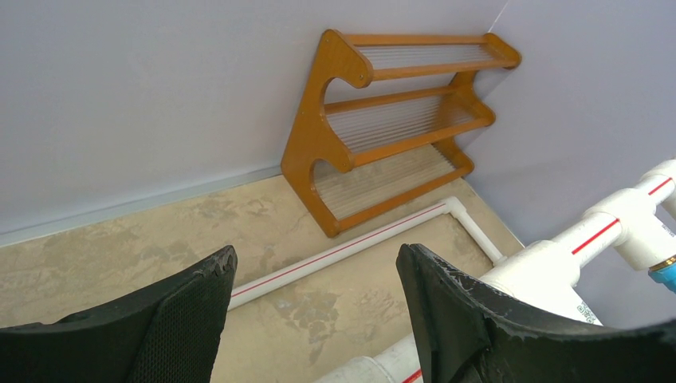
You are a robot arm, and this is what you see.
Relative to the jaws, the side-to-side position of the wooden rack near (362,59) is 3 centimetres right.
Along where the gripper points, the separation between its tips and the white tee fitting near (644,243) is 6 centimetres.
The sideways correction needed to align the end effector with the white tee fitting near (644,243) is 24 centimetres right.
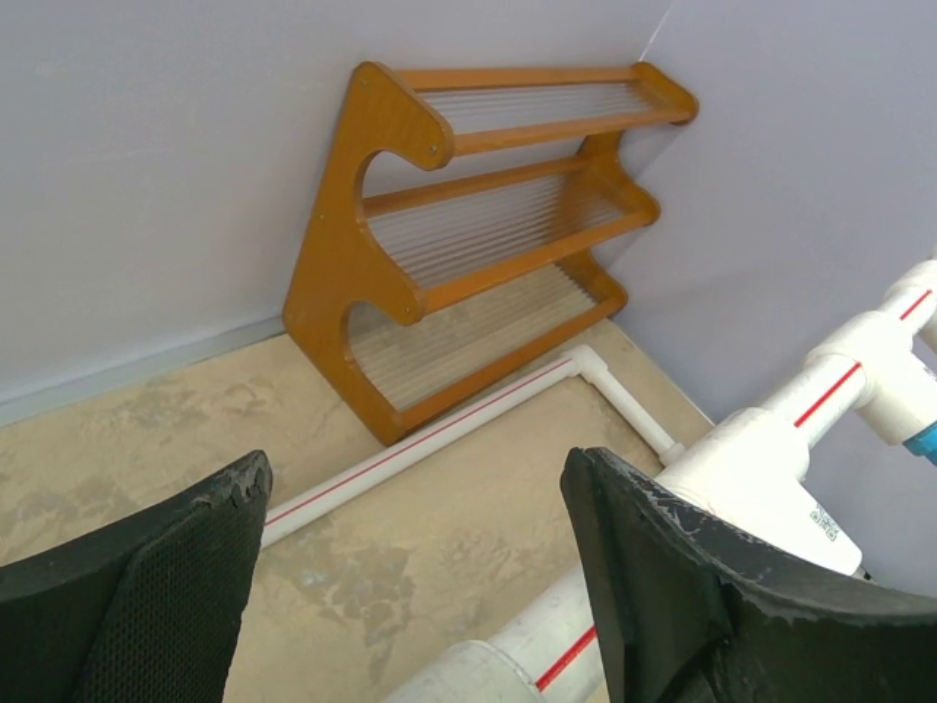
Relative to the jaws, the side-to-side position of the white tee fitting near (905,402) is 21 centimetres right.
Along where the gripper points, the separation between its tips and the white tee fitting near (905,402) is 10 centimetres.
